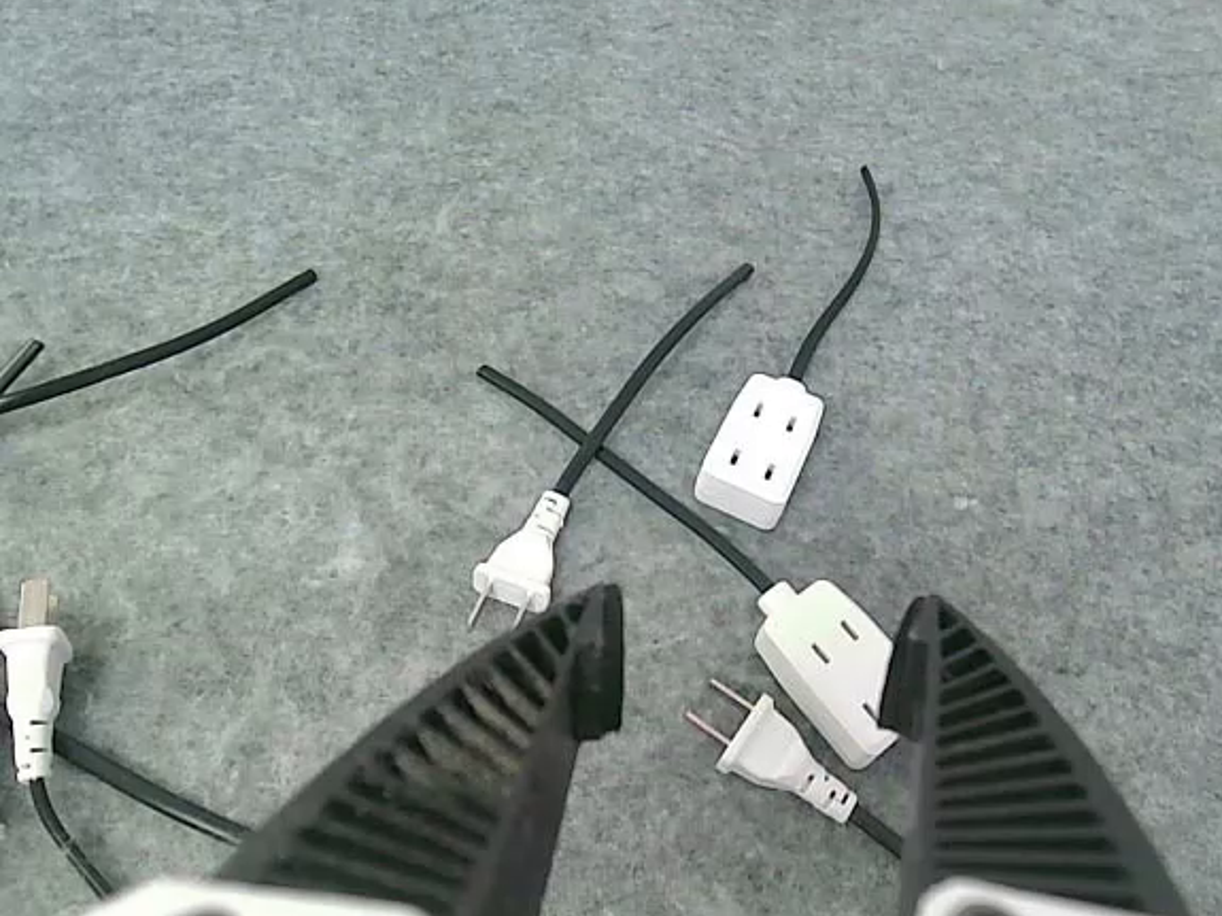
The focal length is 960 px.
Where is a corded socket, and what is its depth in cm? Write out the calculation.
Pixel: (761, 449)
Opposite edges: (730, 514), (793, 379)
Size in the image = √((793 - 730)² + (514 - 379)²) = 149 px
True size ≈ 5.2 cm
Distance = focal length · true size / size in the image = 960 · 5.2 / 149 = 33.5 cm
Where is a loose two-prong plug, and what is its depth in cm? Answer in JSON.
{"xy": [749, 736], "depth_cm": 26.8}
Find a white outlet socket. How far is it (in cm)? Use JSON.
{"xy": [825, 668], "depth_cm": 27.4}
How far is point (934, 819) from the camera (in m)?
0.087
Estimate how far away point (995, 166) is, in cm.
42.5
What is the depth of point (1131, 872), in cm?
8.1
